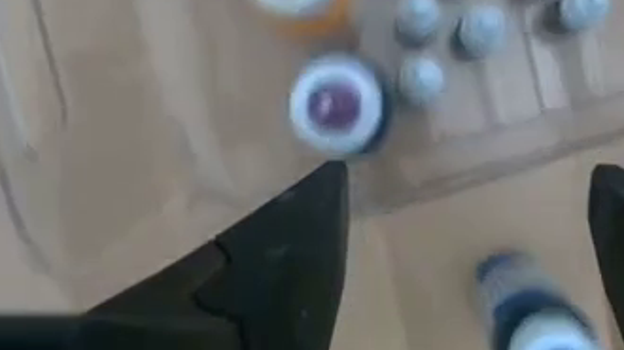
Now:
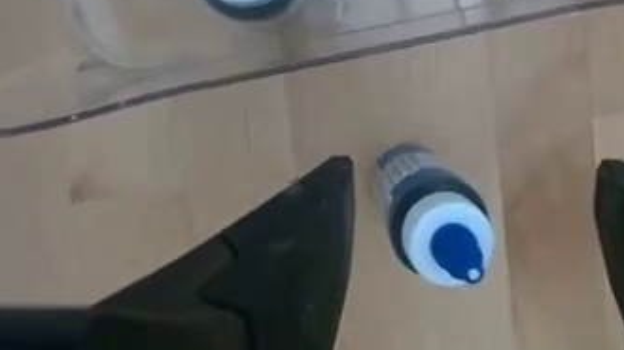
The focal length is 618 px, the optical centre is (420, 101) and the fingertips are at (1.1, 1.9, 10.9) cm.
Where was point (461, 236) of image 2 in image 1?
out of view
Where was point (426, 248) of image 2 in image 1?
out of view
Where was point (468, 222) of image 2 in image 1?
out of view
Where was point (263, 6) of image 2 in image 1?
[358, 152]
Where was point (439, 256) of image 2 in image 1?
out of view
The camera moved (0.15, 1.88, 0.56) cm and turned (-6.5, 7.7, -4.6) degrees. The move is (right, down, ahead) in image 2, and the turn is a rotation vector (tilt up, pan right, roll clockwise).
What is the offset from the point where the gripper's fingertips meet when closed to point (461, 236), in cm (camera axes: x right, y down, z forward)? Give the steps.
Same point in image 1: out of view, so can't triangulate
Depth by eye ~ 19.1 cm
Right of the camera = (x - centre x) * depth / focal length = (461 - 420) * 19.1 / 618 = 1.3 cm
Down from the camera = (y - centre y) * depth / focal length = (236 - 101) * 19.1 / 618 = 4.2 cm
Offset = (right, down, depth) - fingertips = (1.3, 4.2, 19.1) - (1.1, 1.9, 10.9) = (0.2, 2.3, 8.2) cm
Between the fingers? no
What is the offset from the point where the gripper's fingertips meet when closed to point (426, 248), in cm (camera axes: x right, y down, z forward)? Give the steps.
Same point in image 1: out of view, so can't triangulate
Depth by eye ~ 19.2 cm
Right of the camera = (x - centre x) * depth / focal length = (426 - 420) * 19.2 / 618 = 0.2 cm
Down from the camera = (y - centre y) * depth / focal length = (248 - 101) * 19.2 / 618 = 4.6 cm
Offset = (right, down, depth) - fingertips = (0.2, 4.6, 19.2) - (1.1, 1.9, 10.9) = (-0.9, 2.7, 8.3) cm
Between the fingers? no
